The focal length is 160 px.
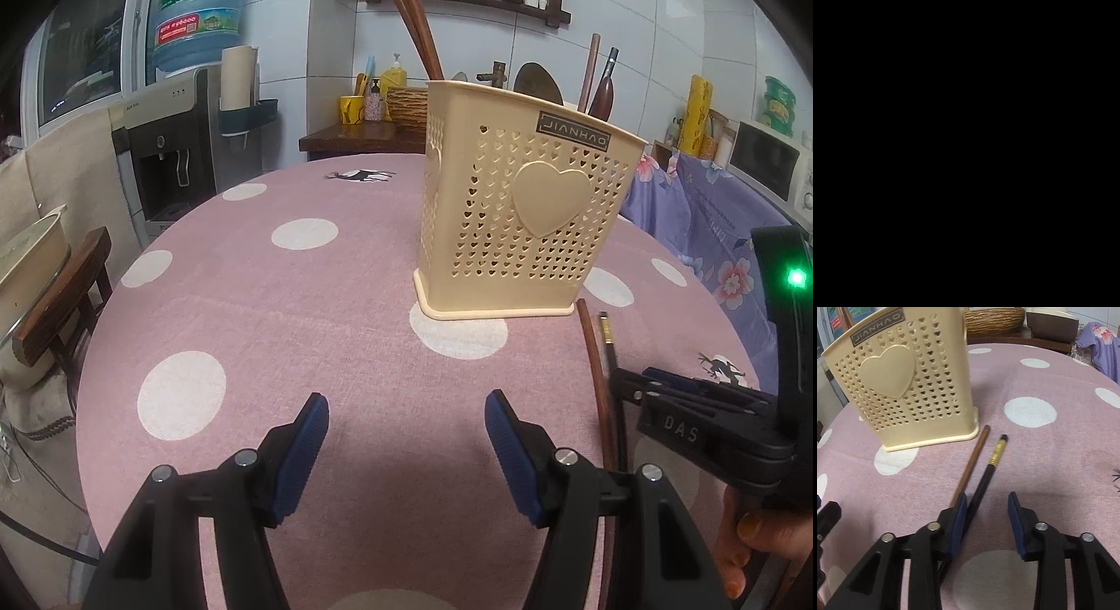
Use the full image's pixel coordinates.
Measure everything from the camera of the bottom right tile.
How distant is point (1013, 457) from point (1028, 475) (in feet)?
0.083

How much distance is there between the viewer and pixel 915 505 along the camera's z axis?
0.465ft

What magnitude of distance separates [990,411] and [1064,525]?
0.162 meters

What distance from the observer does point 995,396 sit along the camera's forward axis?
0.224 m

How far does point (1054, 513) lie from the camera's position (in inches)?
4.40

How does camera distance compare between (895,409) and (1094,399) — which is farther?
(1094,399)

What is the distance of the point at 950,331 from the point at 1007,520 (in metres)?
0.151

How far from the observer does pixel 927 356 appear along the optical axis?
10.0 centimetres

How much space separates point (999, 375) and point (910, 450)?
0.694ft

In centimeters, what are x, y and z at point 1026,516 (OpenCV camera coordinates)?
(3.6, 3.7, 9.0)

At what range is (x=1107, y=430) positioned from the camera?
14.8 centimetres

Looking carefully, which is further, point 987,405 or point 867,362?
point 987,405

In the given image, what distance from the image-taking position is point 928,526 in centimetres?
7.9

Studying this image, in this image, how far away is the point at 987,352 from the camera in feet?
1.244

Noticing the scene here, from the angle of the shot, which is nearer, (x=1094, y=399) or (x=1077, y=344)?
(x=1094, y=399)

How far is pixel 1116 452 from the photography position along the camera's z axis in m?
0.127

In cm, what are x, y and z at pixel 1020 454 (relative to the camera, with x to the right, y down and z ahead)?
(5.3, -0.4, 15.4)

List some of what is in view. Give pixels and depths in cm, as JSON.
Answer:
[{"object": "brown chopstick", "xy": [976, 451], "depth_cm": 16.1}, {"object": "black chopstick", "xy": [989, 468], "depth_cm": 14.6}]
